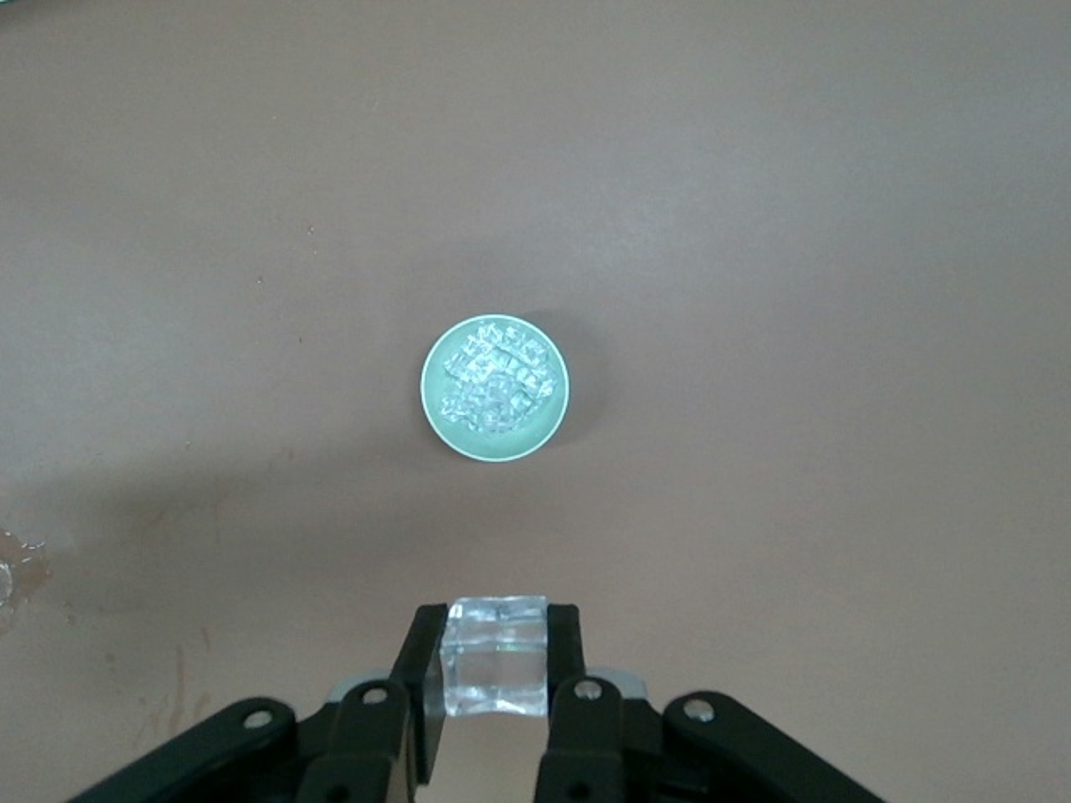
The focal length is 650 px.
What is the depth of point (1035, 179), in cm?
60.2
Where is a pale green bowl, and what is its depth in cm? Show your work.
Pixel: (492, 447)
Edges: (420, 388), (568, 388)
Span in the image = 568 − 420 = 148 px
Actual span ≈ 13.5 cm
Depth = focal length × actual span / span in the image = 650 × 13.5 / 148 = 59.3 cm
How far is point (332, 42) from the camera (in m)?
0.593
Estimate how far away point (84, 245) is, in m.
0.622
